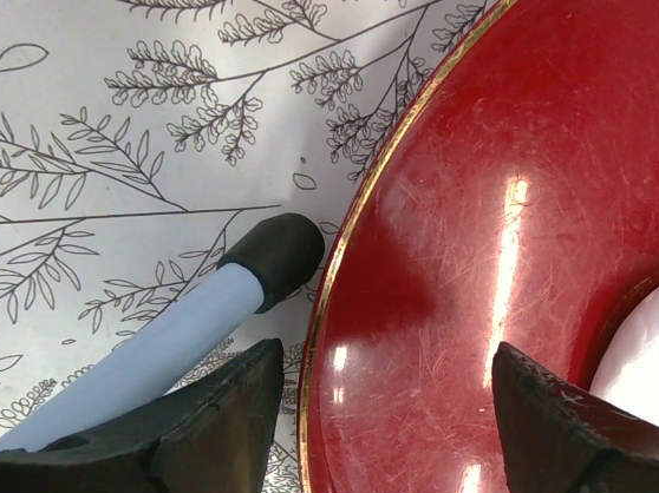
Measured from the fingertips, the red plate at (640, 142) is 11 cm away.
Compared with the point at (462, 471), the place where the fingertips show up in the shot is higher.
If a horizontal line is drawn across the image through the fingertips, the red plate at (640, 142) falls above it.
